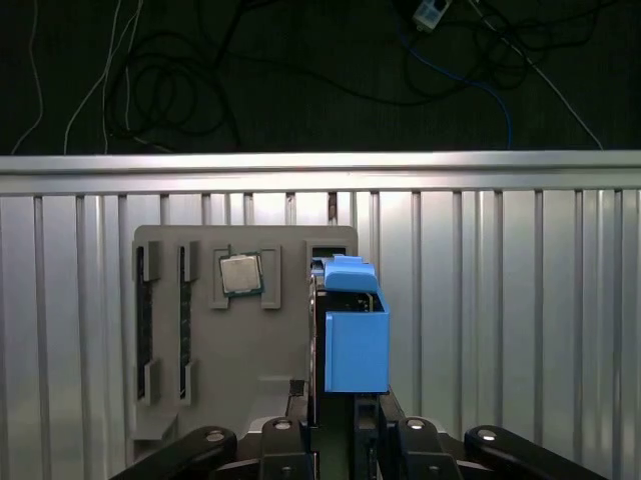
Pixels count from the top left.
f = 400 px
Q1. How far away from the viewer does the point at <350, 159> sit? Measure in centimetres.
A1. 37.5cm or so.

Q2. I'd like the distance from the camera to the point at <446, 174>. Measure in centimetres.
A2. That's 37.7cm.

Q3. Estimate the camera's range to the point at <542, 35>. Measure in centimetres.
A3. 121.0cm, roughly.

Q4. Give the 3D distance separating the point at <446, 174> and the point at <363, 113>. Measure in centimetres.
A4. The distance is about 90.4cm.

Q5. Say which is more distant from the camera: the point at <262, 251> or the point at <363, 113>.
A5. The point at <363, 113> is more distant.

